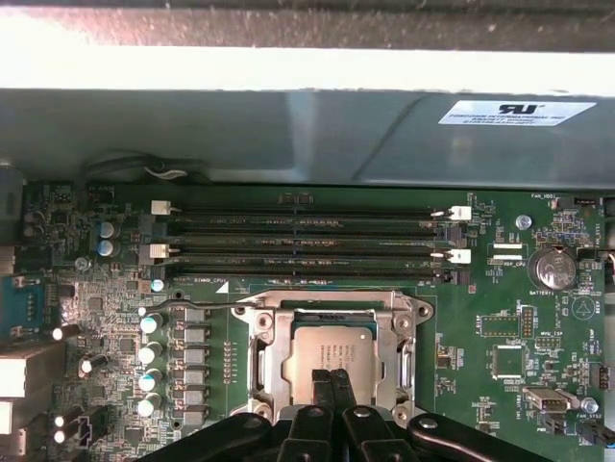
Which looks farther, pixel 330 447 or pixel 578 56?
pixel 330 447

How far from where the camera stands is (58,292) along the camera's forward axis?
19.4 centimetres

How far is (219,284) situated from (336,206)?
7.2 cm

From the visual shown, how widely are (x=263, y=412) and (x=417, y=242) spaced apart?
0.114 meters

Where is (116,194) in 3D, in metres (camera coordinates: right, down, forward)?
(-0.099, -0.021, 0.196)

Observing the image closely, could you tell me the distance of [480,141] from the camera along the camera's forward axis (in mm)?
115

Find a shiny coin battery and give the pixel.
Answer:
[550, 270]

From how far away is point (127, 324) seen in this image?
195 millimetres

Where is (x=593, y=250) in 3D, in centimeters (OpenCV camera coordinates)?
(15.0, 0.8, 19.7)

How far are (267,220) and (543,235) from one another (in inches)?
5.69

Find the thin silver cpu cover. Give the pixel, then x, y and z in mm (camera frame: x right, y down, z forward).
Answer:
(274, 366), at (-17, 64, 187)

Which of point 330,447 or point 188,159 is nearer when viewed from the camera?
point 330,447

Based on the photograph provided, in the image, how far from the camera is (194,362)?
191mm

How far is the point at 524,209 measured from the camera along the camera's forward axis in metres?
0.198

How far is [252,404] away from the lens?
7.42 inches

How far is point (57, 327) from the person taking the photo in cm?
19.4

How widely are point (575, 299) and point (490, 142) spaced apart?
0.434 feet

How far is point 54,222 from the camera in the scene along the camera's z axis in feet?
0.642

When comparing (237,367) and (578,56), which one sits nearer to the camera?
(578,56)
